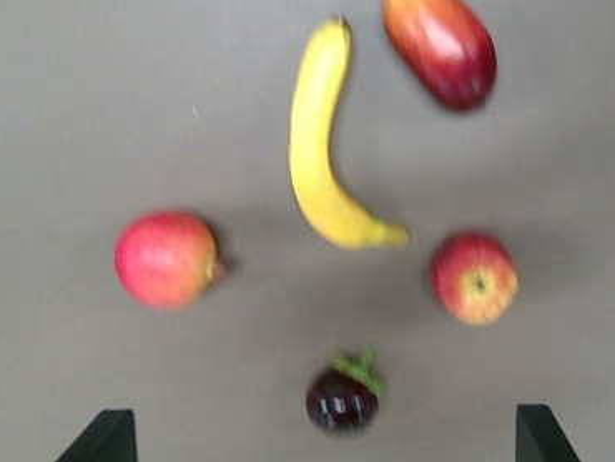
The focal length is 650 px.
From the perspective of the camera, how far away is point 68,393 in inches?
24.60

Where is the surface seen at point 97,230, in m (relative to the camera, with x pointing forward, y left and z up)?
(0.578, 0.180, 0.002)

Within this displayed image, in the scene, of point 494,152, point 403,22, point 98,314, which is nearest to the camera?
point 403,22

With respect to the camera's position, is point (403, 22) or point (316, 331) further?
point (316, 331)

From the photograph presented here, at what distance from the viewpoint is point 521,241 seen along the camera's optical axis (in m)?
0.54

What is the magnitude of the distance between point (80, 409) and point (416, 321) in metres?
0.32

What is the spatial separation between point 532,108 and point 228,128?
253 millimetres

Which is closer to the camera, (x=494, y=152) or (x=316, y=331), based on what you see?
(x=494, y=152)

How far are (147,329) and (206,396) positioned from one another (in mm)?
82

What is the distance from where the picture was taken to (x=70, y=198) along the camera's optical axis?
0.57 metres

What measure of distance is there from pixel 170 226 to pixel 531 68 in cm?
31.5

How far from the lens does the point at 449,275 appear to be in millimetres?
493

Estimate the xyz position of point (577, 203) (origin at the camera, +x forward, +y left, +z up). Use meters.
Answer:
(0.529, -0.230, 0.023)

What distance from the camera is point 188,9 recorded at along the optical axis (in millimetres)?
518

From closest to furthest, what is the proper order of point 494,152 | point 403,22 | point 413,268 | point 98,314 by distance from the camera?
point 403,22 < point 494,152 < point 413,268 < point 98,314

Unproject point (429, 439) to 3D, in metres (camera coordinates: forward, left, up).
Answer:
(0.603, -0.114, -0.192)

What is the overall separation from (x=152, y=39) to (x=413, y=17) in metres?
0.21

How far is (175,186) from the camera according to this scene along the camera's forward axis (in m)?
0.56

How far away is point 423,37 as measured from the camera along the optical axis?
17.99 inches

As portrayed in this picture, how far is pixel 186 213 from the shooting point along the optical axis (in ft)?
1.78

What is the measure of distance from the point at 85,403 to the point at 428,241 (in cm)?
34.8

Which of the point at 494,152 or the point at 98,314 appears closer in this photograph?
the point at 494,152

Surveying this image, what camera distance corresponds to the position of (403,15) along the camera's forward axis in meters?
0.46
